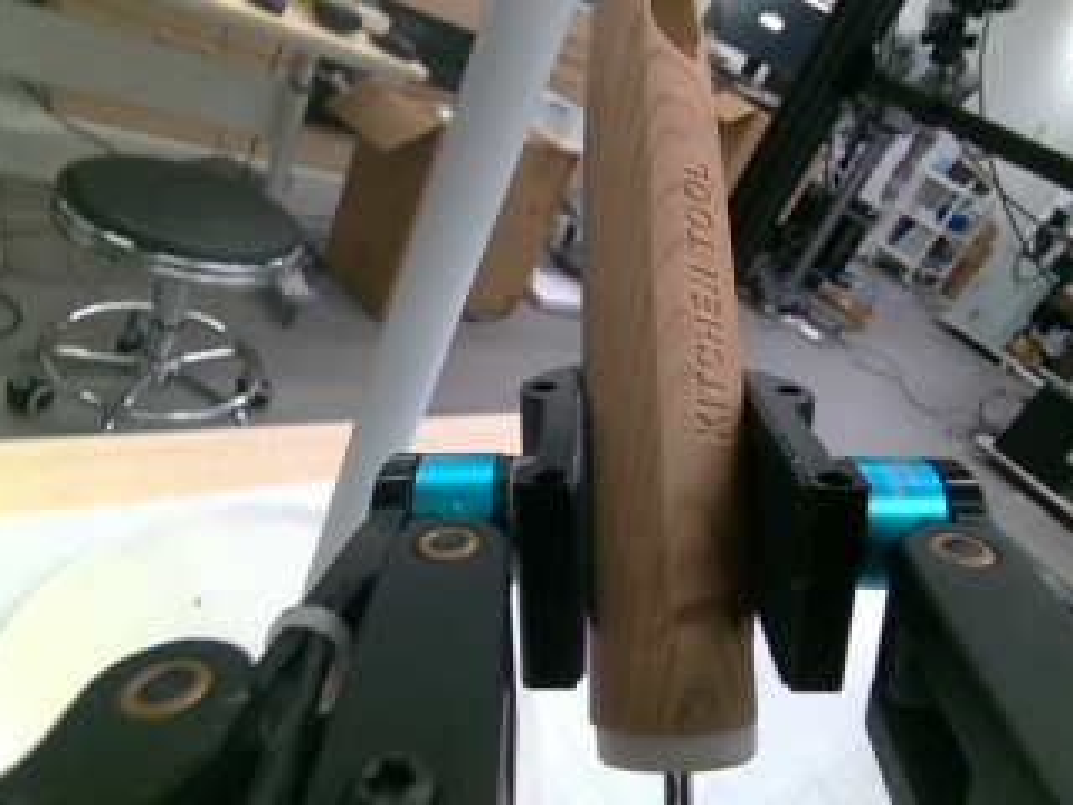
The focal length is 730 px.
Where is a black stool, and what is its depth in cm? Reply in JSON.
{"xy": [182, 226], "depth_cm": 99.0}
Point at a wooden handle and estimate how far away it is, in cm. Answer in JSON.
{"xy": [672, 612], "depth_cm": 8.4}
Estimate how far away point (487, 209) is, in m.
0.204
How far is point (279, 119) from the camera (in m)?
1.787
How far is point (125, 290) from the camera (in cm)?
155.0
